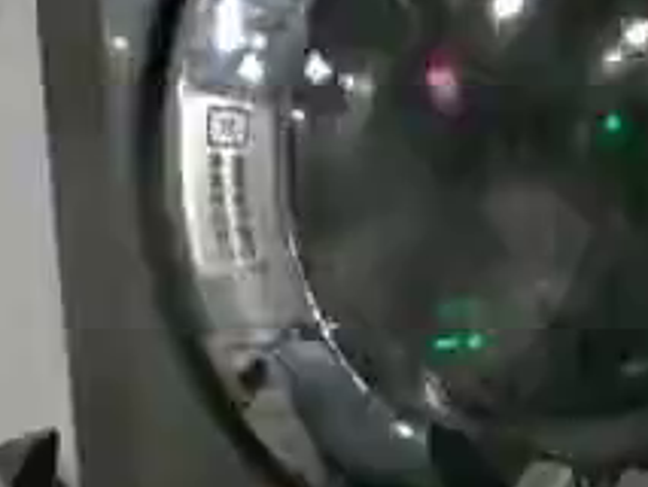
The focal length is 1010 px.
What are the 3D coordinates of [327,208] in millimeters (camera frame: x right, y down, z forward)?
(0, -23, 665)

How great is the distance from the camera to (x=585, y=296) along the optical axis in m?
0.673

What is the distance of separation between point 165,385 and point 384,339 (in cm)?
14.8

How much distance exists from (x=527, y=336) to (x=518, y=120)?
0.141 m

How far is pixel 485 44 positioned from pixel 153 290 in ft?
0.889

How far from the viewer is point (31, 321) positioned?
1.269m

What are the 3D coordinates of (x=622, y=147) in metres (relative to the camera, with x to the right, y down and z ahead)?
(0.190, -0.062, 0.674)

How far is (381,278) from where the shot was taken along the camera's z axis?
66.8cm

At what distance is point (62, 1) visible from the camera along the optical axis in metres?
0.622

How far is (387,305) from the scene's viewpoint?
0.668 metres

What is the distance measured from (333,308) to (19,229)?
0.732 meters

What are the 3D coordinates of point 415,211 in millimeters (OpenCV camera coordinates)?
(58, -21, 673)

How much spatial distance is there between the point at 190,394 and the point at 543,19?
13.14 inches

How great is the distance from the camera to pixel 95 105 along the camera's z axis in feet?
2.039

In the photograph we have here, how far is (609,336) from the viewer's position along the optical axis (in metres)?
0.669

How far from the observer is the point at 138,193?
623 mm

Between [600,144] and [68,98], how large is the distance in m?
0.345

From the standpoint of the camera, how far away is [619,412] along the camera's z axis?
2.200ft
